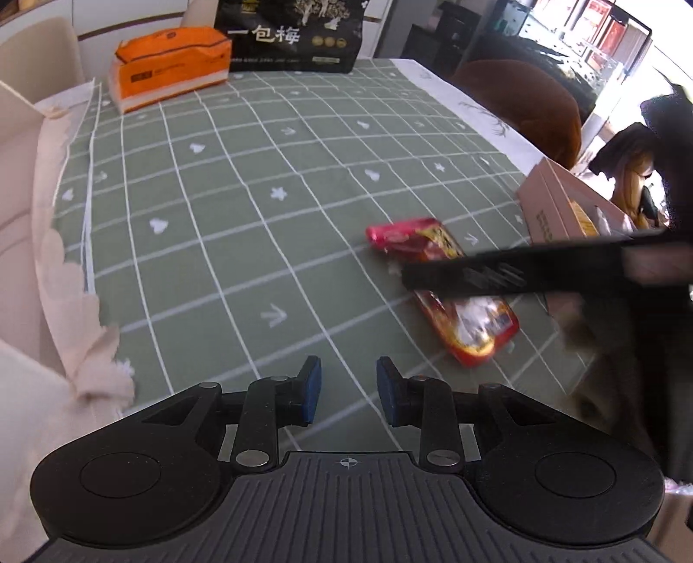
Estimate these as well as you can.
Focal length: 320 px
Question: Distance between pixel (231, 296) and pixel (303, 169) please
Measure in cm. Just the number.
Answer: 15.0

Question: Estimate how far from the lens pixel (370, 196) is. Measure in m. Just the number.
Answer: 0.288

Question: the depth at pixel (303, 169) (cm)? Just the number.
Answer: 28.8

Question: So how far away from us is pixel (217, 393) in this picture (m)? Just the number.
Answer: 0.087

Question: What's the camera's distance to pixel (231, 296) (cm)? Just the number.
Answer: 20.0

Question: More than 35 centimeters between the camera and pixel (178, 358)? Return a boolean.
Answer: False

